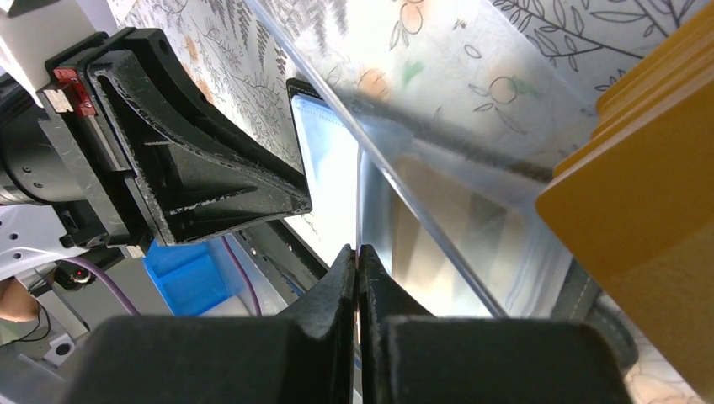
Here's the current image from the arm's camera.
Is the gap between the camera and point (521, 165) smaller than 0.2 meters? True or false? True.
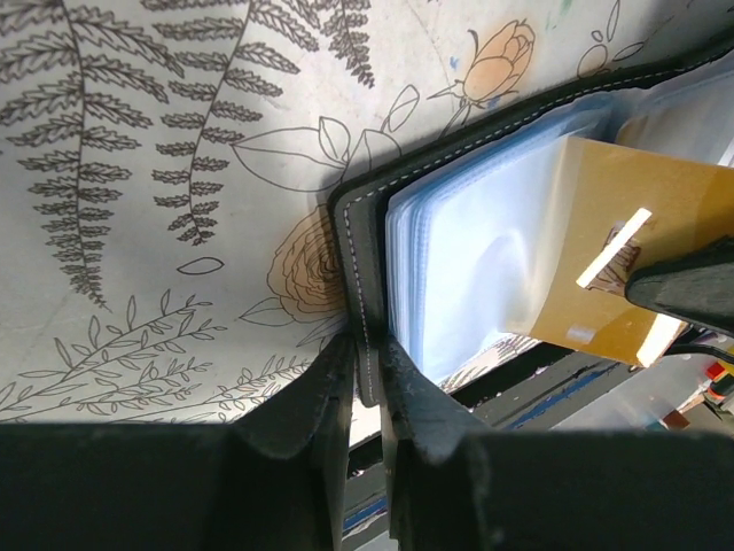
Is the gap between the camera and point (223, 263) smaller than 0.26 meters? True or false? True.
